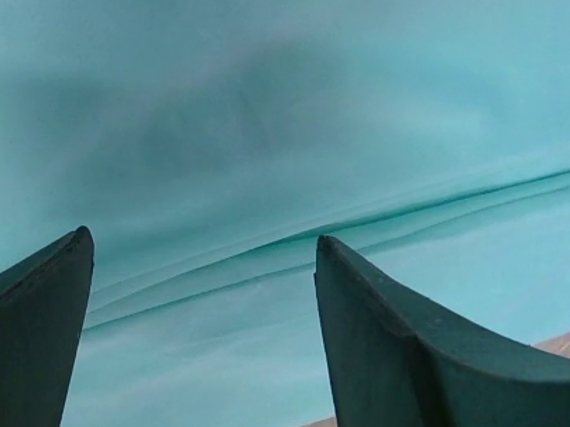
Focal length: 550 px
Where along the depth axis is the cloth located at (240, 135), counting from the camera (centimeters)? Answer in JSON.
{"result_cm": 18.7}
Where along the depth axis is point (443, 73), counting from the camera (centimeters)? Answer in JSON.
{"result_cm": 20.6}
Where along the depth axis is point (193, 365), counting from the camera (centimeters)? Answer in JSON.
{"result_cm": 24.2}
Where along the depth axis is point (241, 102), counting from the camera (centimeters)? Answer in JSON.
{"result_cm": 18.0}
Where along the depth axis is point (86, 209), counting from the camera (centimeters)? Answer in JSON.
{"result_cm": 17.8}
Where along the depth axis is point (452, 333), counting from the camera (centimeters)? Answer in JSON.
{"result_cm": 8.7}
